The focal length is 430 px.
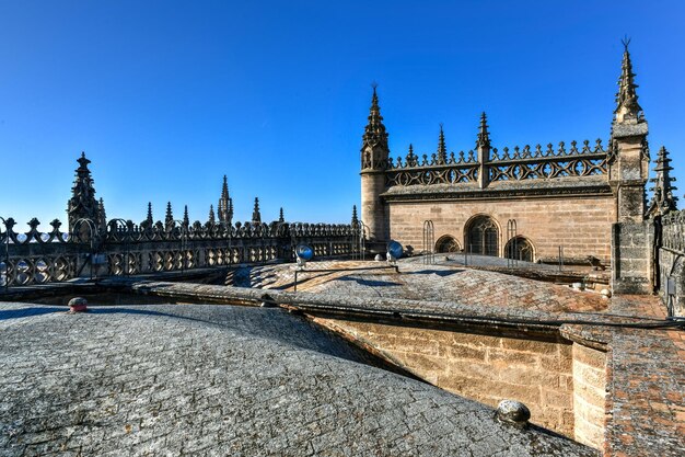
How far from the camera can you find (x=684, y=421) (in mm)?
2994

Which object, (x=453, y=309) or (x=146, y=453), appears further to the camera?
(x=453, y=309)

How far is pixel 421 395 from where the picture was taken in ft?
12.8

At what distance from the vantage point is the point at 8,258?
9766mm

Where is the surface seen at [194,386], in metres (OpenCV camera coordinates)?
(-1.28, 1.36, 3.67)

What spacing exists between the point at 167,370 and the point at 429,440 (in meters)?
2.37

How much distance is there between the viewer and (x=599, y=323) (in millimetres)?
5562

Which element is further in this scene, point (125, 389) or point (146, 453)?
point (125, 389)

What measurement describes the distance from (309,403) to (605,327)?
4219mm

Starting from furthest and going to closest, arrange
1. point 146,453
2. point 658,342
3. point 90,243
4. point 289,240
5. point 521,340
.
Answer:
point 289,240
point 90,243
point 521,340
point 658,342
point 146,453

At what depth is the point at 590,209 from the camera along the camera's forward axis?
19.7 m

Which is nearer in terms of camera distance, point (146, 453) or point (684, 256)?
point (146, 453)

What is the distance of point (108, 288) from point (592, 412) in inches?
394

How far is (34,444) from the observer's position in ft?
9.39

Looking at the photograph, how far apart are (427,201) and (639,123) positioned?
1185 centimetres

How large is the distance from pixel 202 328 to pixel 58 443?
2199 millimetres

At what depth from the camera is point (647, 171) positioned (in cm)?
1736

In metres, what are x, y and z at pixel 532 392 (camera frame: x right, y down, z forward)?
(2.73, 2.36, 6.10)

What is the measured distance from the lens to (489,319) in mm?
6219

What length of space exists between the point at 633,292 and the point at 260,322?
25.7 feet

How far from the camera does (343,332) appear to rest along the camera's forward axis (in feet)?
24.3

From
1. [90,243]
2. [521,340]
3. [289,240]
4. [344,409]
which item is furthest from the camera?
[289,240]

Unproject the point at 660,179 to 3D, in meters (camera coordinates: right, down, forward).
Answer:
(9.45, -1.46, 12.64)
